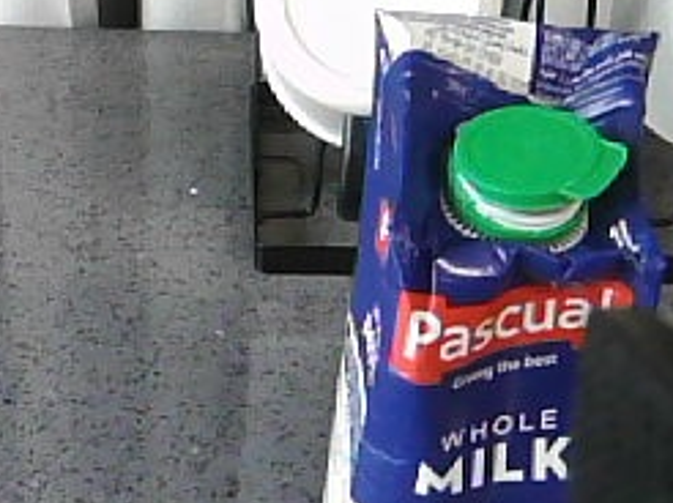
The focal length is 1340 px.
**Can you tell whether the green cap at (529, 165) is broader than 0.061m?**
no

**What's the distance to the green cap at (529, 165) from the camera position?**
It's 27.5cm away.

